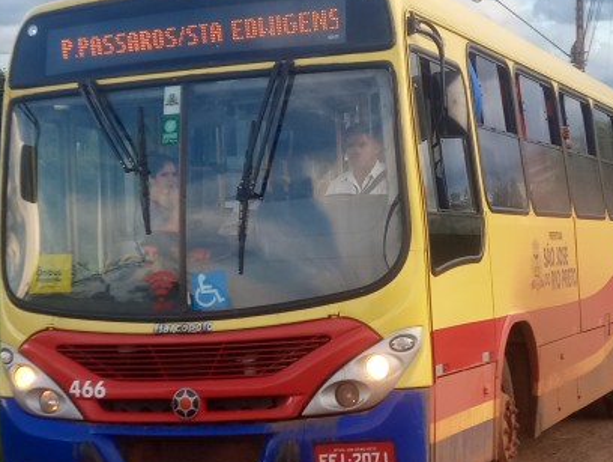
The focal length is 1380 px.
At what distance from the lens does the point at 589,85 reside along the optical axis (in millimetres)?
12628

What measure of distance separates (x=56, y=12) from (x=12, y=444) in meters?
2.45

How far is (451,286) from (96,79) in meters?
2.23

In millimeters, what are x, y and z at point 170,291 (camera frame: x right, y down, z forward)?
(-695, 307, 7044)

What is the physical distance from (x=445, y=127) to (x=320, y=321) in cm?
134

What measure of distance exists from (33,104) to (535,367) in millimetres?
3724

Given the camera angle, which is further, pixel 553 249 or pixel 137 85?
pixel 553 249

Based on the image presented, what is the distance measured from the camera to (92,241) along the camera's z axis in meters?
7.32

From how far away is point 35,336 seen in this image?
24.1 ft

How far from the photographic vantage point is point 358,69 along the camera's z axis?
716 cm

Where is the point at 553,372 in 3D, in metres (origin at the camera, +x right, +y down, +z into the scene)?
(1.71, 0.98, 9.65)

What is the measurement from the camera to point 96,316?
7166 millimetres

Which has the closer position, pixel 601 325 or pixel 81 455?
pixel 81 455

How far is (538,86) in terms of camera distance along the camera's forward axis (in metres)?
10.4

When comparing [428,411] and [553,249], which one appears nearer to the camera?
[428,411]

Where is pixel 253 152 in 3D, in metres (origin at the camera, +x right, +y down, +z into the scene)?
(-0.27, -0.40, 7.08)

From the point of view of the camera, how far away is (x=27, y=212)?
7573 millimetres

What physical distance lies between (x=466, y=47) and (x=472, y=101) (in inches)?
15.0

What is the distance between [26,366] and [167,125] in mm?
1494

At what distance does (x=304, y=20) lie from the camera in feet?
23.9

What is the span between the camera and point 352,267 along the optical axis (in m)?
6.95
